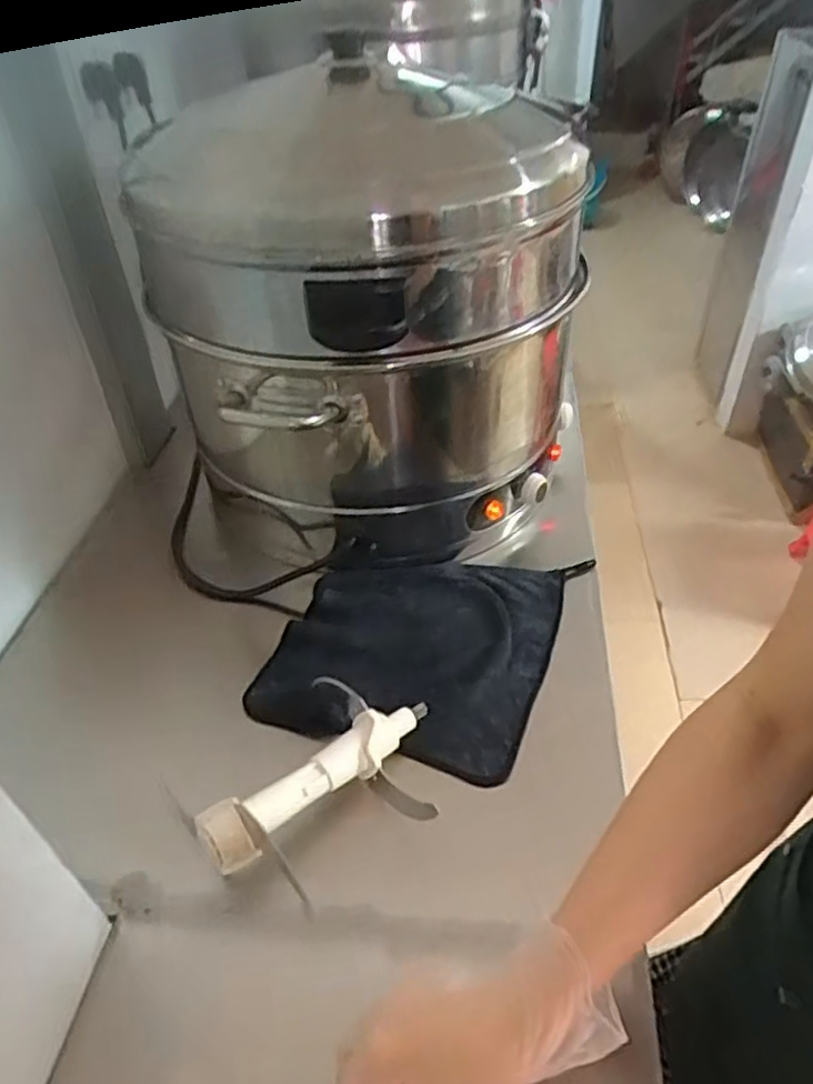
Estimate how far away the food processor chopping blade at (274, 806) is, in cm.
61.6
